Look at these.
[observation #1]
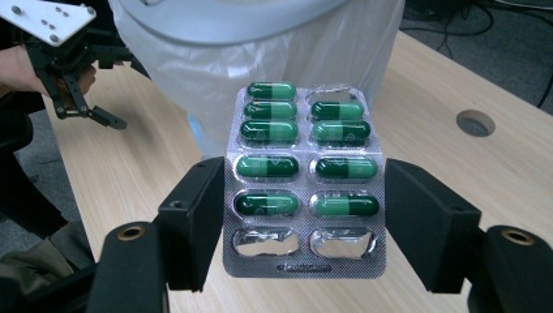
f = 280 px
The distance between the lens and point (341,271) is 83 millimeters.
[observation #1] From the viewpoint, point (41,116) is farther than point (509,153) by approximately 1073 millimeters.
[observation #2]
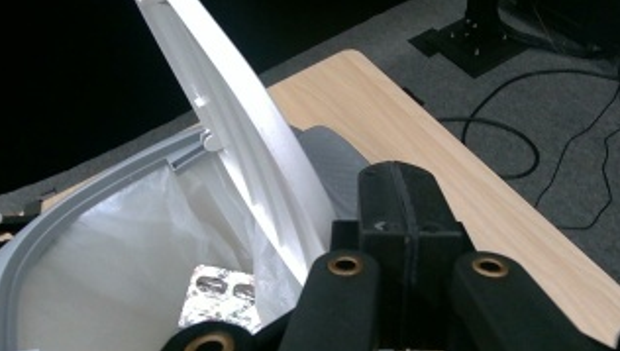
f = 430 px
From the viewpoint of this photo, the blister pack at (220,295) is 309 millimeters away.
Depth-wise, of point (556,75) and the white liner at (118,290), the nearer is the white liner at (118,290).
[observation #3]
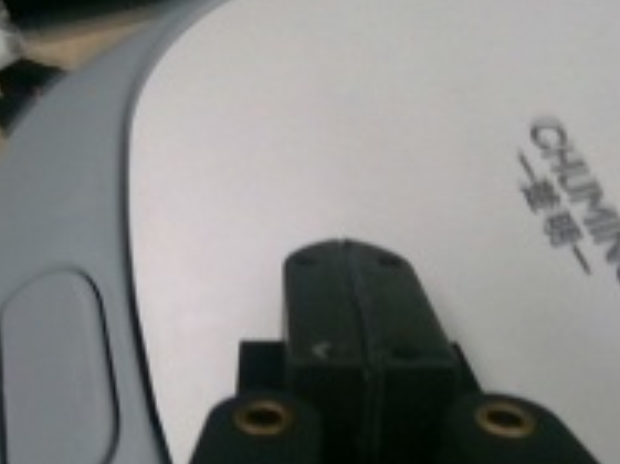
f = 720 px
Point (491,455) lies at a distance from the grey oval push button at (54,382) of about 79 millimeters.
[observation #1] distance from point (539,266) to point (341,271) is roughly 45 millimeters
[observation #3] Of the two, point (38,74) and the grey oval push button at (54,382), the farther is point (38,74).
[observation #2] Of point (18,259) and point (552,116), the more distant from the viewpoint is point (552,116).
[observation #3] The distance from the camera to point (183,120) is 148 millimeters.
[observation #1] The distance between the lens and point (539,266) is 53 millimeters.
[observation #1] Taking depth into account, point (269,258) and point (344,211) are 26 millimeters apart.
